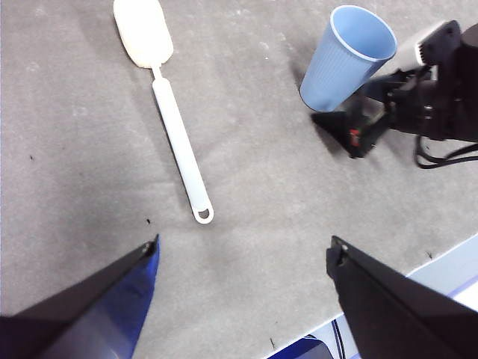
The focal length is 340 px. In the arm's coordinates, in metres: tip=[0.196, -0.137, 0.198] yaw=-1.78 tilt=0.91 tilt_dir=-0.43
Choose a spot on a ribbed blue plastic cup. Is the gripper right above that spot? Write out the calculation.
Ribbed blue plastic cup: pixel (355, 37)
Where the gripper would land: (185, 318)
Offset right in the picture ≈ 0.158 m
Offset up in the picture ≈ 0.291 m
Picture right, in the arm's axes = (cos(yaw), sin(yaw)) = (cos(-1.78), sin(-1.78)) = (-0.208, -0.978)
Picture up, in the arm's axes = (-sin(yaw), cos(yaw)) = (0.978, -0.208)
Move = offset right * picture right + offset up * picture up = 0.158 * (-0.208, -0.978) + 0.291 * (0.978, -0.208) = (0.252, -0.215) m
Target = tip + move = (0.196, -0.137) + (0.252, -0.215) = (0.448, -0.352) m
Distance to move = sqrt(0.252^2 + (-0.215)^2) = 0.331 m
Lined up (within 0.02 m)? 0.331 >= 0.02, so no
